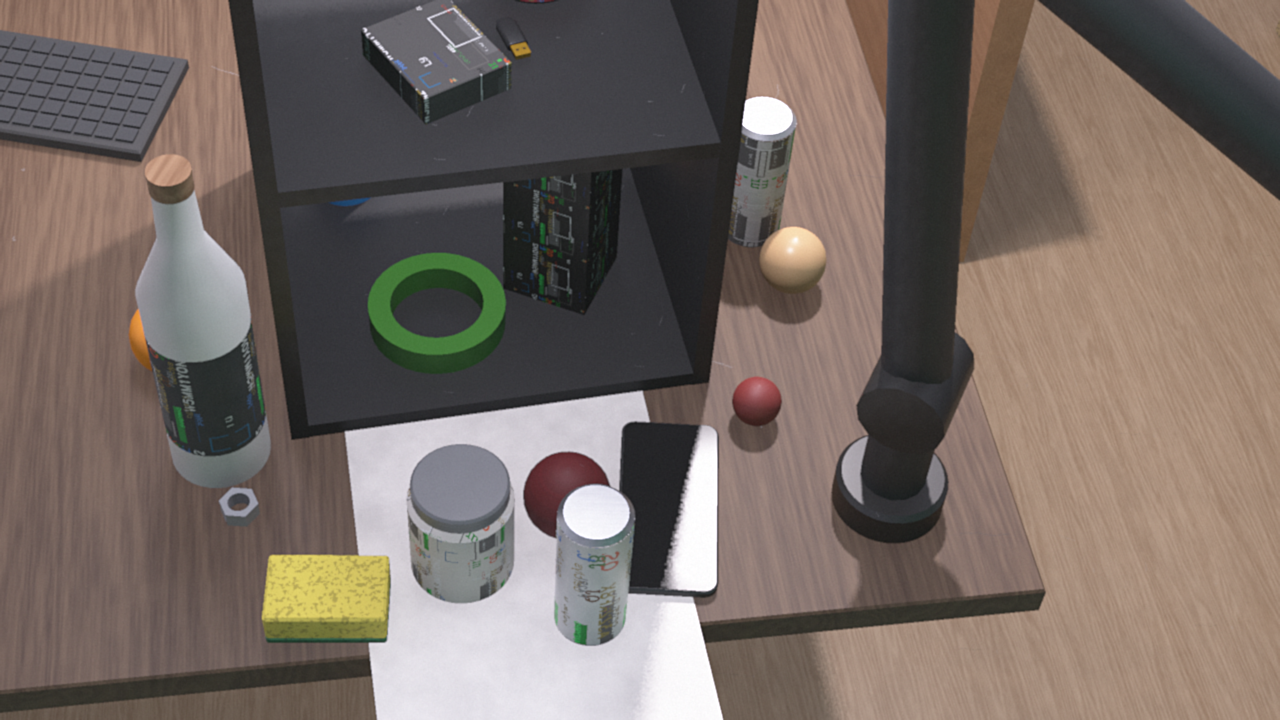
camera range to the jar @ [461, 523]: 1.30 m
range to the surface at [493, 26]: 1.39 m
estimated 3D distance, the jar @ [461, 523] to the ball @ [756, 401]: 0.29 m
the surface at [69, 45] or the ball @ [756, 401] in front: the ball @ [756, 401]
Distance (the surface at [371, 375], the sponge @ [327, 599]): 0.23 m
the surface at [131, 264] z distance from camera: 1.58 m
